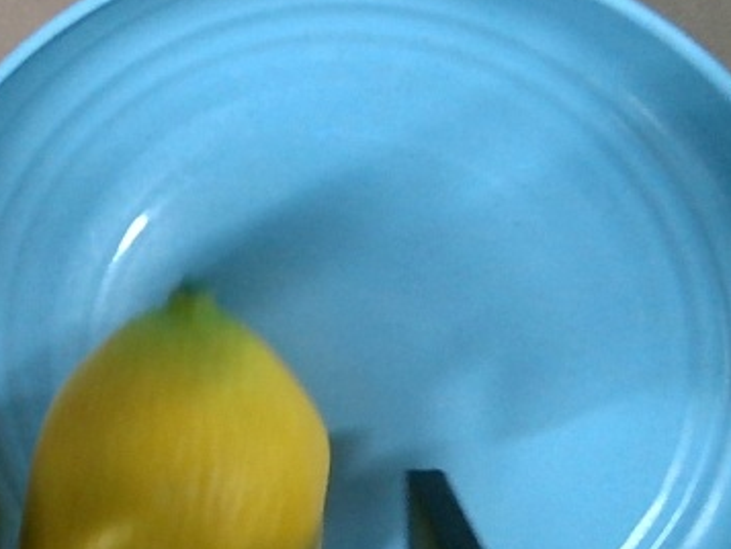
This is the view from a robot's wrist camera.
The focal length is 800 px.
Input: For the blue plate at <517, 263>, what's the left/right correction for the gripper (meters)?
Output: Approximately 0.066 m right.
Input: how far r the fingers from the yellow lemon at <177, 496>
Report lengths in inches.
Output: 1.2 in from the fingertips.
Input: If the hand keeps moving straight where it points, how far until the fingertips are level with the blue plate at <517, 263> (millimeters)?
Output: 9 mm from the fingertips.
